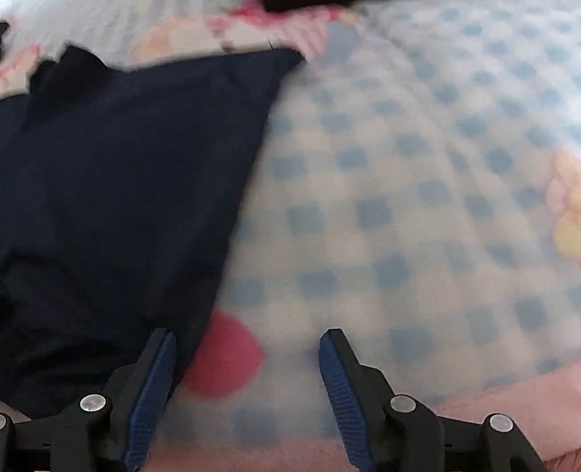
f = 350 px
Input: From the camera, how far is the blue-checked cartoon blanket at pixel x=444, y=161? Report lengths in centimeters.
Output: 15.5 centimeters
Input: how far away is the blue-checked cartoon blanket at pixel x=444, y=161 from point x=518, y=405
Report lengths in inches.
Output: 4.5 inches
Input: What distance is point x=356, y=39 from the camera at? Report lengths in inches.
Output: 9.5 inches
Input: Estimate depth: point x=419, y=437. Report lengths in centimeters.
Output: 6.3 centimeters
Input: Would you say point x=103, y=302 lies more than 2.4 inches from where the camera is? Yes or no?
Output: yes
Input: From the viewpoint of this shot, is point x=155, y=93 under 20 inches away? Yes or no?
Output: yes
